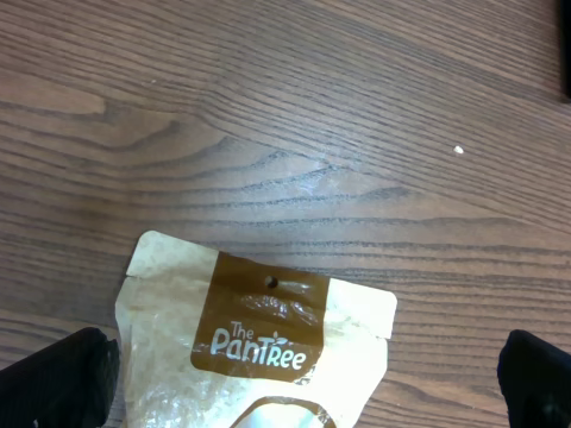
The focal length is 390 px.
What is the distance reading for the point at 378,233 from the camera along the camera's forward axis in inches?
9.72

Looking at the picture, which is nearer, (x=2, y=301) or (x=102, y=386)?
(x=102, y=386)

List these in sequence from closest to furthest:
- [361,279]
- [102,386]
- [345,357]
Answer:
[102,386] < [345,357] < [361,279]

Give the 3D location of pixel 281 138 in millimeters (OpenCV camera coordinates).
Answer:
(-2, -45, 232)

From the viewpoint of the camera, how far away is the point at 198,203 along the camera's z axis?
0.23 metres

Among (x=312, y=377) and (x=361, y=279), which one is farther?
(x=361, y=279)

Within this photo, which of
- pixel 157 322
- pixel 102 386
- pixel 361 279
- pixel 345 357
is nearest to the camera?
pixel 102 386

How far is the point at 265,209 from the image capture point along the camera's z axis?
9.16 inches

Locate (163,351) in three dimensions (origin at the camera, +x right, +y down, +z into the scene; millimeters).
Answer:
(-62, 69, 196)

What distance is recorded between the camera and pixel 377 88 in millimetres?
242

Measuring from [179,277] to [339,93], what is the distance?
145 mm

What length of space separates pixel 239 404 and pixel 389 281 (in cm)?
11.8

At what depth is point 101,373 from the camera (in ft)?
0.30

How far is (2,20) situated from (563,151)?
1.172 feet

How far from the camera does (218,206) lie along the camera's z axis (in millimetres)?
227

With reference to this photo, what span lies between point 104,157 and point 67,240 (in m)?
0.05

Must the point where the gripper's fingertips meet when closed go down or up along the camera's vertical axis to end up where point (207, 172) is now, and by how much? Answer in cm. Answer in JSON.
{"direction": "up", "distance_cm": 5.8}

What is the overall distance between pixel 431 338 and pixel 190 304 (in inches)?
6.35

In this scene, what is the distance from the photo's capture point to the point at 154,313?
0.20 m

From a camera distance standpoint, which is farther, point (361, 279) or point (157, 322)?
point (361, 279)

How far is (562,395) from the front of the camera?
0.07 meters

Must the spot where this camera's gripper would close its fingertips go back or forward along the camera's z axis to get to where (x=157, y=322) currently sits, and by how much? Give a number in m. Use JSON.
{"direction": "forward", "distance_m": 0.103}

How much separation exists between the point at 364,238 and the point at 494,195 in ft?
0.33

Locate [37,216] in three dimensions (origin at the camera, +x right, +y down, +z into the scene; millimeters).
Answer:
(-133, 2, 210)

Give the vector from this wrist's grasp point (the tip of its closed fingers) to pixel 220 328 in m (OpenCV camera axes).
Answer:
(-0.035, 0.026, 0.109)

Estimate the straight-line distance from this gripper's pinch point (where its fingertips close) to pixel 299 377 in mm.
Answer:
131

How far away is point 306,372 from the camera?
8.44 inches
